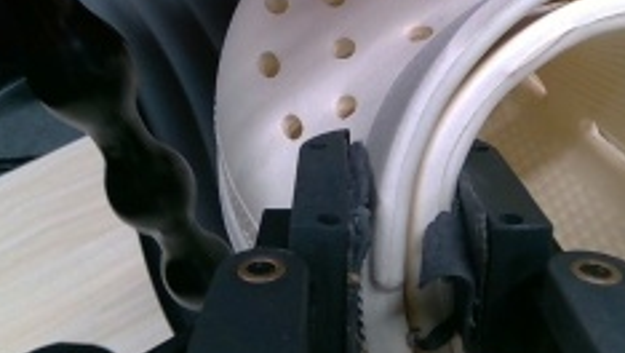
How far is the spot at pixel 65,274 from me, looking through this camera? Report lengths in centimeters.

about 38.4 cm

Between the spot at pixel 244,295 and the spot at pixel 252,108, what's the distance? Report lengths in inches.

about 3.5 in

